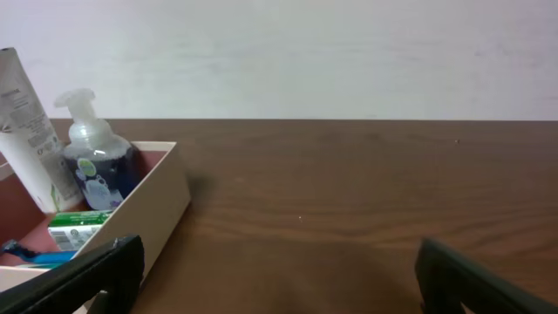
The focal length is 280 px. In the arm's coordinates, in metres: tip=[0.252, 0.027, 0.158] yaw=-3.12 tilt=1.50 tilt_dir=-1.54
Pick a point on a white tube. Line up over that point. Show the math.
White tube: at (30, 143)
Going straight down, the gripper lands: below the picture
Gap right in the picture ≈ -0.276 m
Gap up in the picture ≈ 0.205 m
Picture right, in the arm's axes = (cos(yaw), sin(yaw)) = (cos(-3.12), sin(-3.12)) = (-1.000, -0.022)
Picture up, in the arm's axes = (-sin(yaw), cos(yaw)) = (0.022, -1.000)
Move = gap right × picture right + gap up × picture up = -0.276 × (-1.000, -0.022) + 0.205 × (0.022, -1.000) = (0.281, -0.199) m
New position = tip + move = (0.252, 0.027) + (0.281, -0.199) = (0.533, -0.172) m
Distance to move = √(0.281² + (-0.199)²) = 0.344 m
Lined up before moving (within 0.02 m)? 0.344 ≥ 0.02, so no
